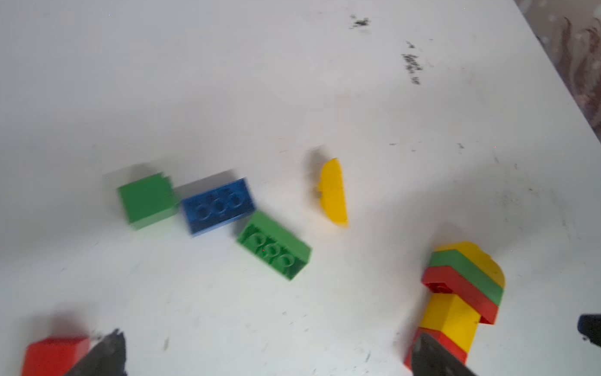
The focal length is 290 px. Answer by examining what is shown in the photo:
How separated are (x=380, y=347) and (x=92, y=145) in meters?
0.336

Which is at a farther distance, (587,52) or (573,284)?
(587,52)

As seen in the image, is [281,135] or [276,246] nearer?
[276,246]

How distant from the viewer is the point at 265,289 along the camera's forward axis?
27.7cm

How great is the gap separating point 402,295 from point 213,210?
21.7 cm

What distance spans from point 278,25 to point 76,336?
1.231 ft

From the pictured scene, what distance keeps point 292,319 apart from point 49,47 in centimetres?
35.1

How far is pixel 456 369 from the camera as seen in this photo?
0.272 feet

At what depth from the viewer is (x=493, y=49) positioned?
0.501 meters

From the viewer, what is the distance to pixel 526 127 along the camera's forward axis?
18.65 inches

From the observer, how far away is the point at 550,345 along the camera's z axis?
1.236ft

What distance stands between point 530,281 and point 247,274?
1.148ft

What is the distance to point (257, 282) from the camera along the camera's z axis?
0.277m

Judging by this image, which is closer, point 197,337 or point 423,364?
point 423,364

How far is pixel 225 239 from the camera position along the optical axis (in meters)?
0.277

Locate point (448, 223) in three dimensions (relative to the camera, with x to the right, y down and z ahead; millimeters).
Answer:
(174, 40, 375)

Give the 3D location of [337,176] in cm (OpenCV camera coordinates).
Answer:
(3.5, -1.1, 29.7)

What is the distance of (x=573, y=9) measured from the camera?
550 millimetres

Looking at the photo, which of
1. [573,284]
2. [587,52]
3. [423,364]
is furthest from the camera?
[587,52]

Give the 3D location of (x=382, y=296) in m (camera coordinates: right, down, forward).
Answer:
(0.084, 0.106, 0.319)

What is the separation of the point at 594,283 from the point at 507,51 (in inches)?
13.28

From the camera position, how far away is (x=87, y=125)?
259 mm

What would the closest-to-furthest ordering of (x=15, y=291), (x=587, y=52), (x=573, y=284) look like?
(x=15, y=291) < (x=573, y=284) < (x=587, y=52)
